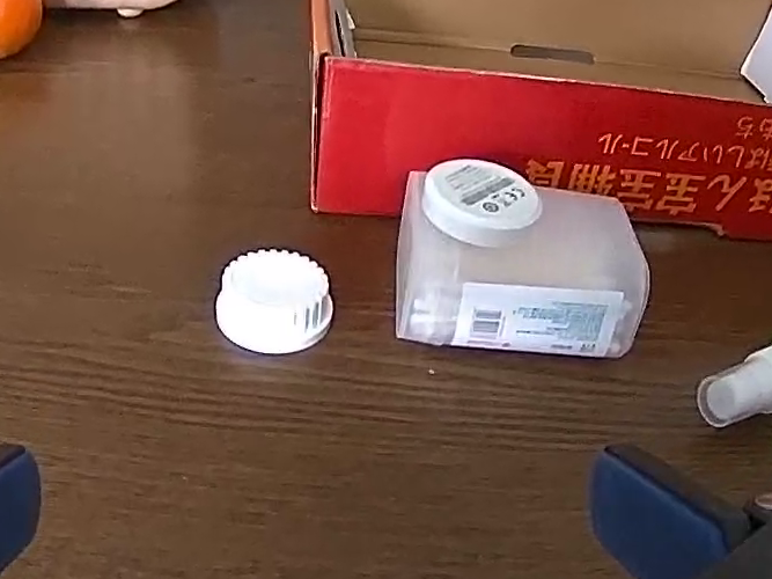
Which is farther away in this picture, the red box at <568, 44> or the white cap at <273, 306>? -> the red box
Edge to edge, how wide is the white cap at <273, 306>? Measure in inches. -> 1.6 in
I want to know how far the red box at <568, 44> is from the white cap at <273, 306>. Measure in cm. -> 35.9 cm
